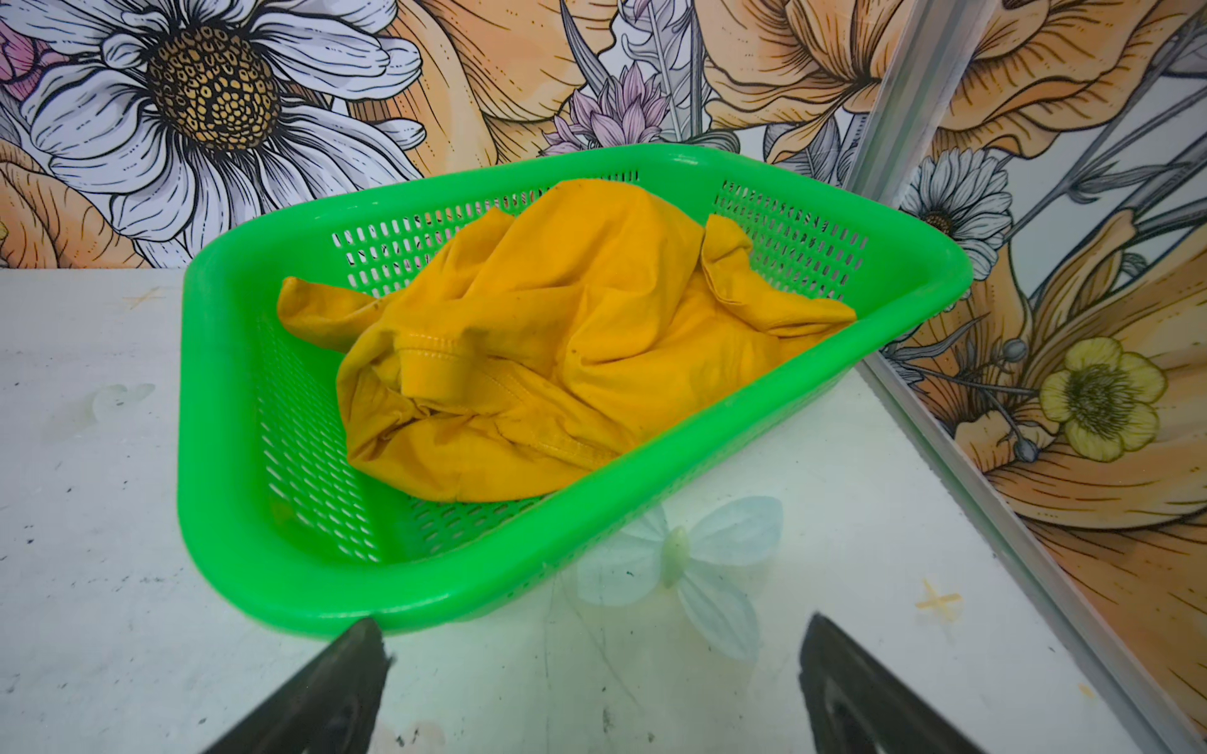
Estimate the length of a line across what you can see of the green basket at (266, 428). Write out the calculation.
Real size ≈ 30.8 cm
Opposite edges: (179, 449), (943, 308)
Size in pixels = √((943 − 179)² + (449 − 308)²) = 777 px
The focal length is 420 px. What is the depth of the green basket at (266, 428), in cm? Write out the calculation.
Distance from the camera = focal length × real size / size in pixels = 420 × 30.8 / 777 = 16.6 cm
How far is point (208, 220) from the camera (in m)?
0.403
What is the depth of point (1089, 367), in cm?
24.7
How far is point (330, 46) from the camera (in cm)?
32.7
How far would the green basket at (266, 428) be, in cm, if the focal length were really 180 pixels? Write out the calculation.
Distance from the camera = focal length × real size / size in pixels = 180 × 30.8 / 777 = 7.1 cm
